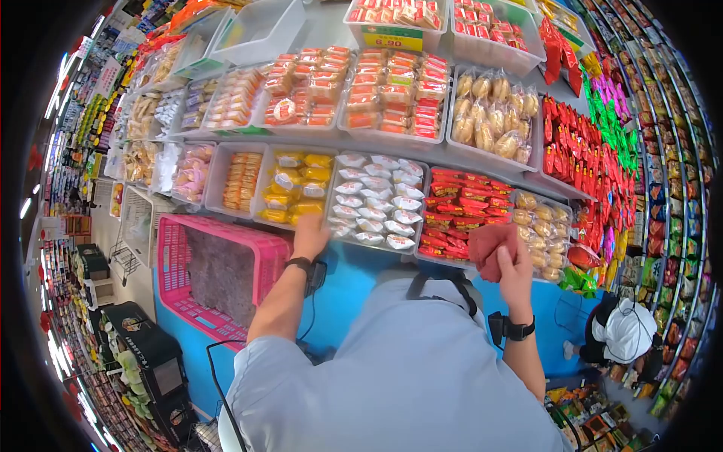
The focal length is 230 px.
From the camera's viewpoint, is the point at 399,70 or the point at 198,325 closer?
the point at 399,70

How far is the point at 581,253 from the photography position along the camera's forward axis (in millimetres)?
612

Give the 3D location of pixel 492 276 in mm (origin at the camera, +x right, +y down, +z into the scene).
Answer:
(228, 90, 397)

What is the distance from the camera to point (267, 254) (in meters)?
0.66

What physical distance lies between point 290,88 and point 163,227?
77.2 cm

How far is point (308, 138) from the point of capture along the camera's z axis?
0.72 metres

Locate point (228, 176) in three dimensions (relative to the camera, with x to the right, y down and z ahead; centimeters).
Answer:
(-66.7, -24.3, 90.4)

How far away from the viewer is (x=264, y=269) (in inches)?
25.43

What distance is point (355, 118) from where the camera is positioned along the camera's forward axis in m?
0.56

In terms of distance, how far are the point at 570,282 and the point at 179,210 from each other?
2.01 metres

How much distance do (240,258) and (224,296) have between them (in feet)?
0.66

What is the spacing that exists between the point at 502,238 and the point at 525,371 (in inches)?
10.55

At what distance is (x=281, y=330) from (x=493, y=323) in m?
0.44

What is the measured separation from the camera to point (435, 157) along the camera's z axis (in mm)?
737

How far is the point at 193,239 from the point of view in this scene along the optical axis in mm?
817

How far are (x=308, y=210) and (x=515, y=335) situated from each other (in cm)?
70.8

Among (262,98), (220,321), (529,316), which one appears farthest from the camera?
(220,321)

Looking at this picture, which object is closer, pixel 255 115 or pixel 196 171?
pixel 255 115

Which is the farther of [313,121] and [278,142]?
[278,142]

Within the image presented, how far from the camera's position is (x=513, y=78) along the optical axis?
1.784 ft

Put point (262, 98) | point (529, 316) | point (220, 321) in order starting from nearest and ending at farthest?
point (529, 316) → point (262, 98) → point (220, 321)

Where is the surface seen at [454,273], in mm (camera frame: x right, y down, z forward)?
(472, 253, 1269)

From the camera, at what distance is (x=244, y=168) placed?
88.7 centimetres
